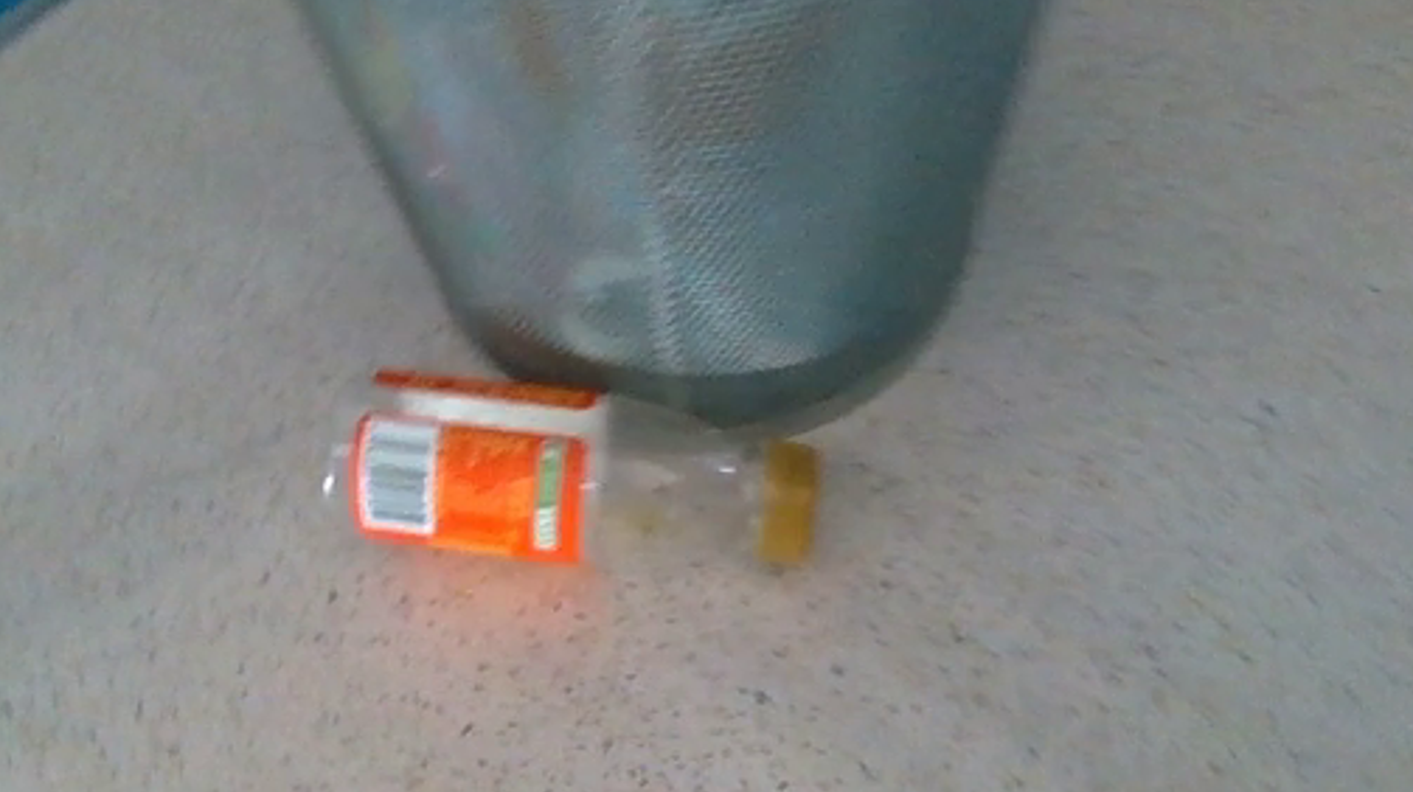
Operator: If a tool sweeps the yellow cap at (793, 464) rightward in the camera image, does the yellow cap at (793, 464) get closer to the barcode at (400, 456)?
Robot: no
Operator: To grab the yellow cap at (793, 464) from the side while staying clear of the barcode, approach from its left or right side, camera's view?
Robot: right
